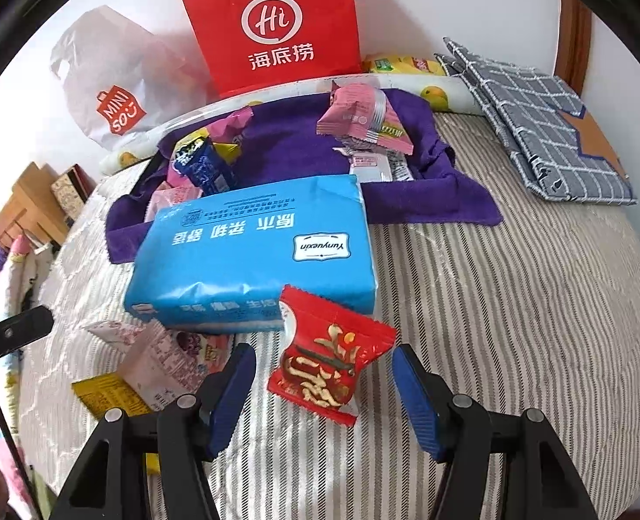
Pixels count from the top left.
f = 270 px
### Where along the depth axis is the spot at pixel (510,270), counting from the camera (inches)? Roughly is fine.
7 inches

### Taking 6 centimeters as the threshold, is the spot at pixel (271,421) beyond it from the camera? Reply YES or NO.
YES

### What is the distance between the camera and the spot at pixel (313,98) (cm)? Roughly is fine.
31 centimeters

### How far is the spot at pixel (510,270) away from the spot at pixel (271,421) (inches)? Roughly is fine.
8 inches

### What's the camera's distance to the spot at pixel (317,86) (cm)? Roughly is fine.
30 centimeters

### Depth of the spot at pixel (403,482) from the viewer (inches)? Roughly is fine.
4 inches

